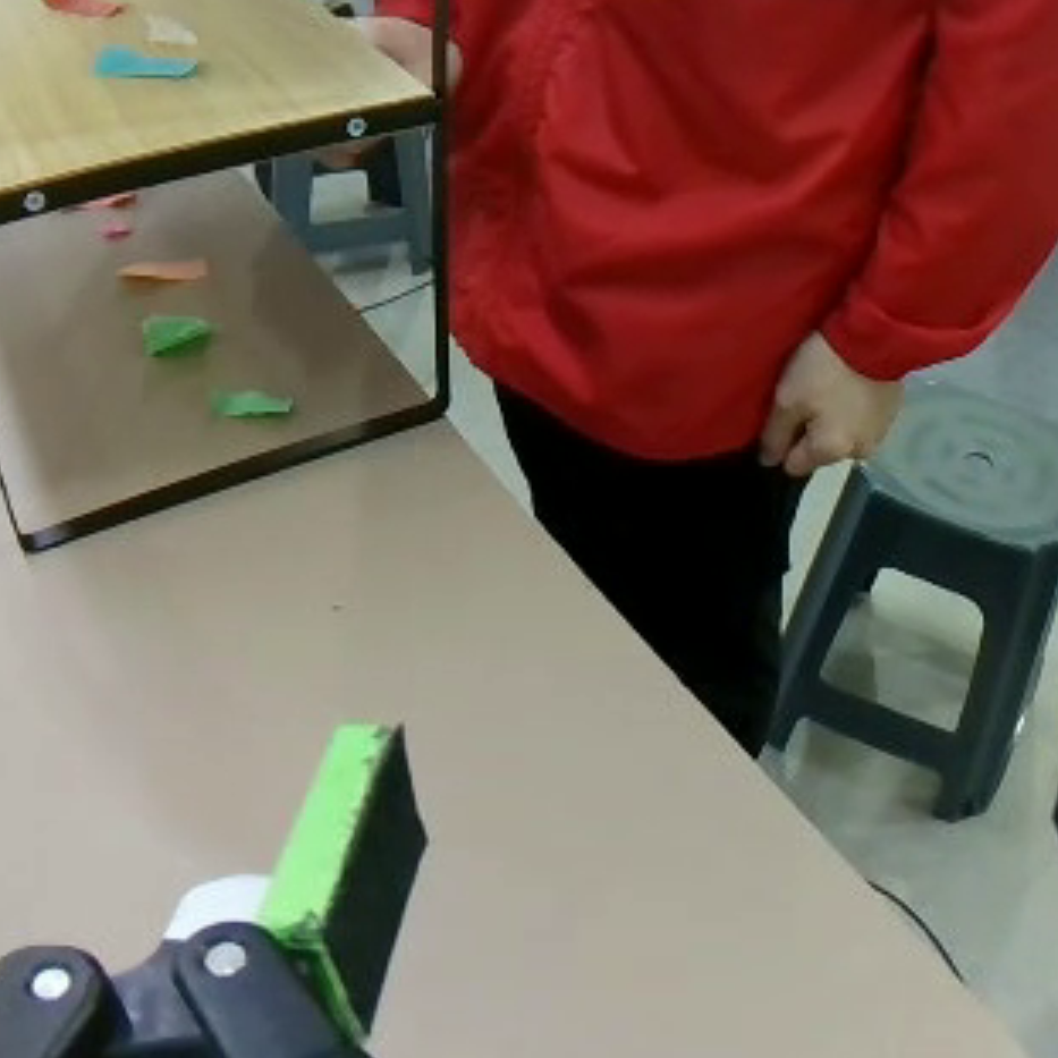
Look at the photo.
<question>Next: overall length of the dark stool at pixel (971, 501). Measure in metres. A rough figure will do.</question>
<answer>My estimate is 0.4m.</answer>
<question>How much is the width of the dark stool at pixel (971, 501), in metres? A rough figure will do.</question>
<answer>It's about 0.3m across.</answer>
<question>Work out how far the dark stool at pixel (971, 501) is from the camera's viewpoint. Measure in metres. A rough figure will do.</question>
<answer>About 1.3m.</answer>
